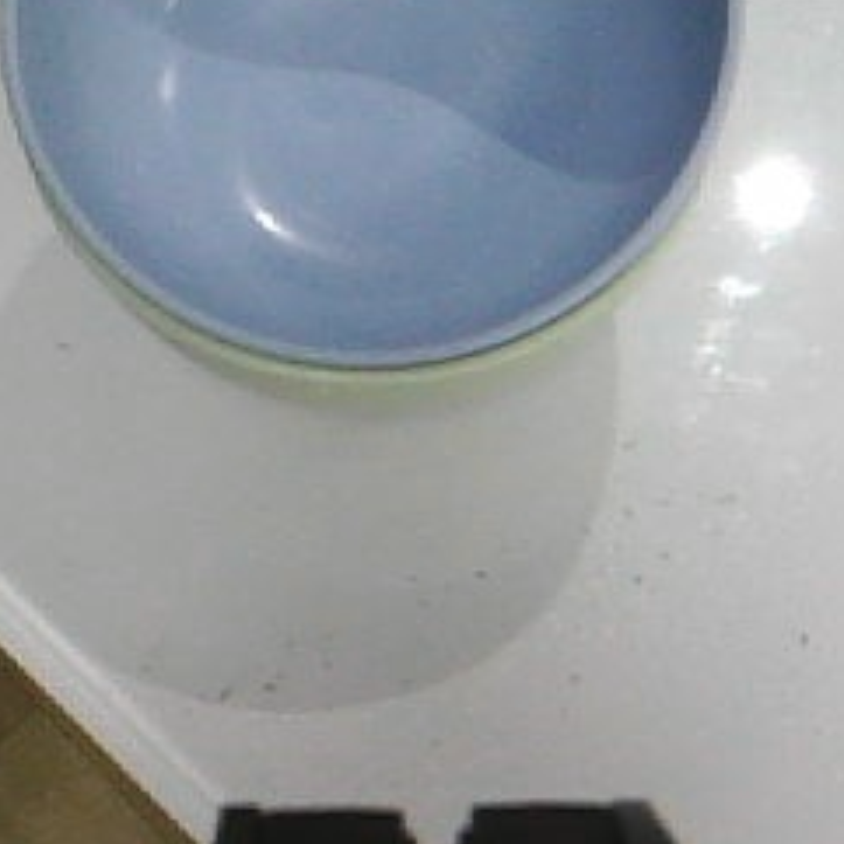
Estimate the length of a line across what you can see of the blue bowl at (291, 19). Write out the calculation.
Actual span ≈ 13.4 cm
Edges: (1, 19), (730, 19)
Apparent span = 730 - 1 = 729 px
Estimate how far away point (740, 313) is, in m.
0.374
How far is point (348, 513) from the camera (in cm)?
35.8
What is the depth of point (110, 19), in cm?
34.4
